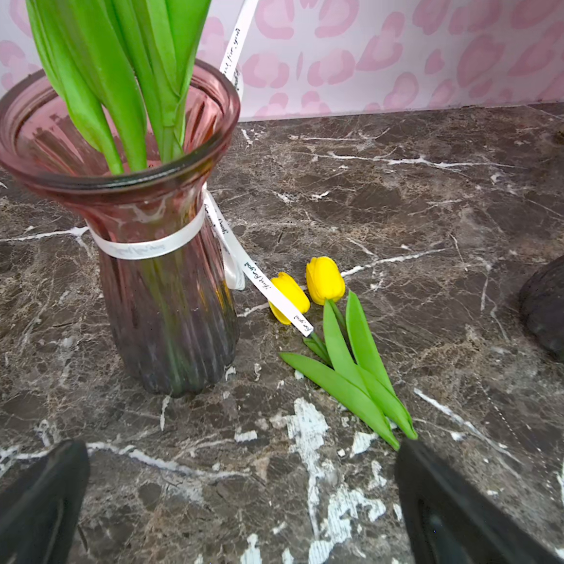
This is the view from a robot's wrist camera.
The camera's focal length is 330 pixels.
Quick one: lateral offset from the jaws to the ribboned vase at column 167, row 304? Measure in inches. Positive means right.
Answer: -1.6
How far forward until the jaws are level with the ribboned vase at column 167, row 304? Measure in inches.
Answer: 3.8
